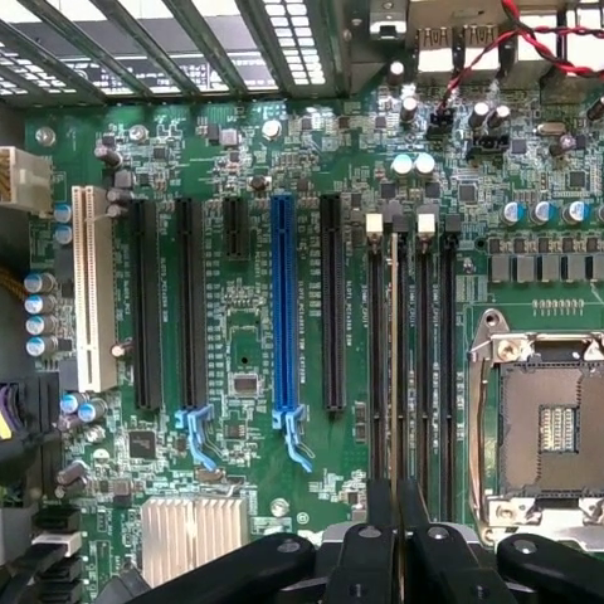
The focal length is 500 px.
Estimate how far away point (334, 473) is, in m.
0.218
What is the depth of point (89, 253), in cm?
20.3
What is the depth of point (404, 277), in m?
0.211
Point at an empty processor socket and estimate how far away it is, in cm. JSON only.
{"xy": [560, 427], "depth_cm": 21.2}
